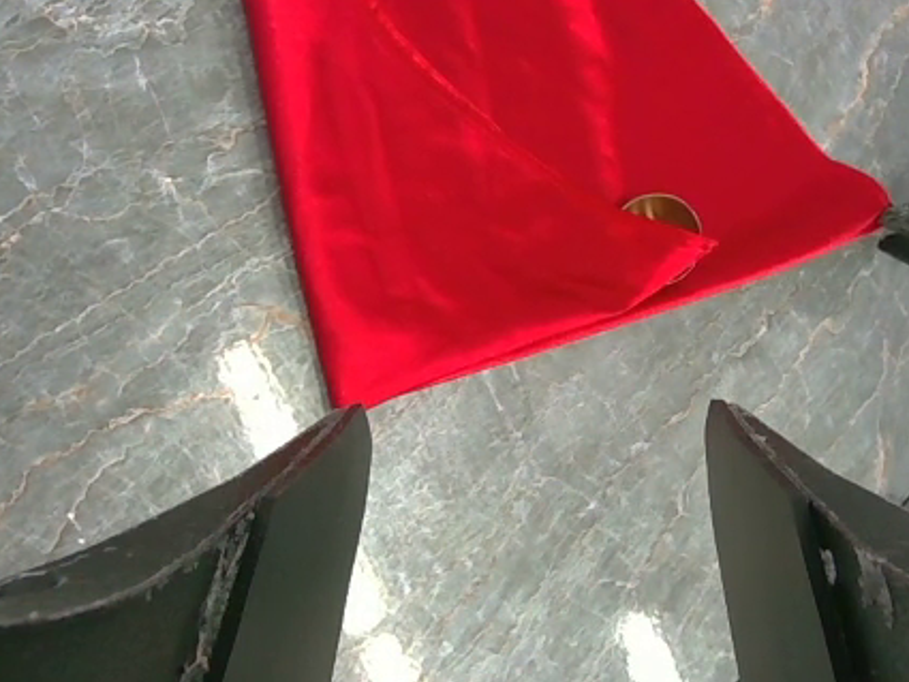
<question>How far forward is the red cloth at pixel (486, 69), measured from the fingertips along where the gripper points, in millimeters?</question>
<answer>265 millimeters</answer>
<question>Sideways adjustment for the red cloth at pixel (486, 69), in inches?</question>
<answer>1.0 inches to the left</answer>
